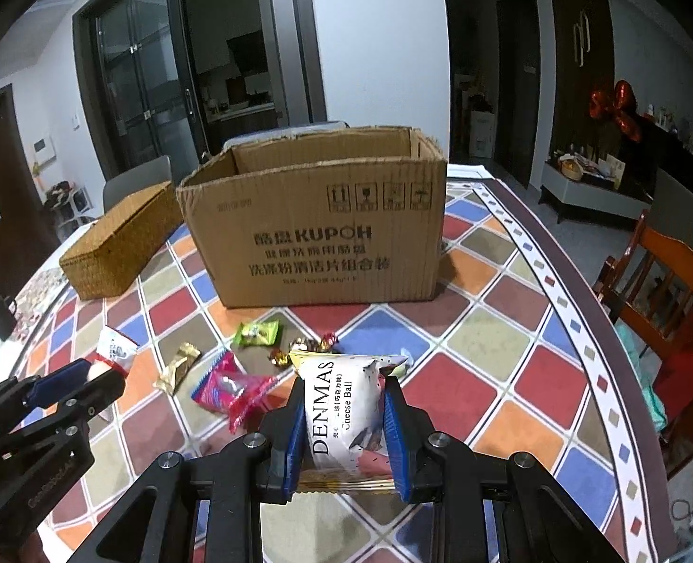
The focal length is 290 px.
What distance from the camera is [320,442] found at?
8.7cm

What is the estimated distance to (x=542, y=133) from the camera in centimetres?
184.2

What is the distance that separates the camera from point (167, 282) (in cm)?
37.5

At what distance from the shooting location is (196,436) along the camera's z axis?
7.71 inches

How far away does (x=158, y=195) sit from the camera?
0.454 metres

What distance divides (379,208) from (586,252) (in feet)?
6.850

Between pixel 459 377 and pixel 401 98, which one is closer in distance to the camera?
pixel 459 377

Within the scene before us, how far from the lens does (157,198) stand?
452 mm

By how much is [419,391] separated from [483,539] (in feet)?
0.612

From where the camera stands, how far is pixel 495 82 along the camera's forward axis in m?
2.430

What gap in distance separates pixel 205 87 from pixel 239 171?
3885mm

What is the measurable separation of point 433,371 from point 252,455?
0.194 m

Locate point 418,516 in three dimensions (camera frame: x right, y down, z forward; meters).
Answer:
(0.048, 0.152, 0.141)

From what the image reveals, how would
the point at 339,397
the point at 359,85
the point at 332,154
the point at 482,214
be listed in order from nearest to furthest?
the point at 339,397 < the point at 332,154 < the point at 482,214 < the point at 359,85

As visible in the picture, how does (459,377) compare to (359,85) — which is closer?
(459,377)

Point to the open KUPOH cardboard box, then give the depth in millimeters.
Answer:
(317,226), 237 millimeters

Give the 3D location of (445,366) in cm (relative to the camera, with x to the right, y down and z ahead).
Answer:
(8.5, 7.2, 23.2)

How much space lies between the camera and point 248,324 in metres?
0.275
